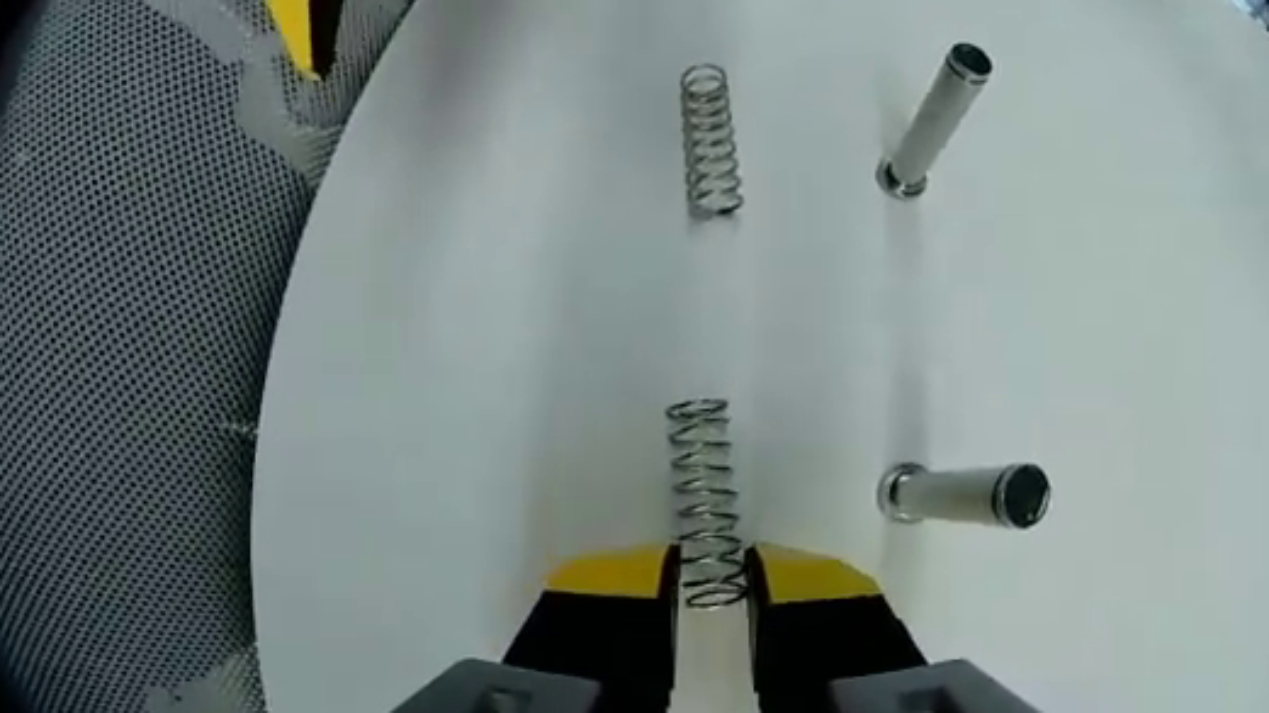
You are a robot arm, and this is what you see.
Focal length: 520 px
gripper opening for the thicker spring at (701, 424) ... 0.6 inches
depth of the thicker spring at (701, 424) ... 5.2 inches
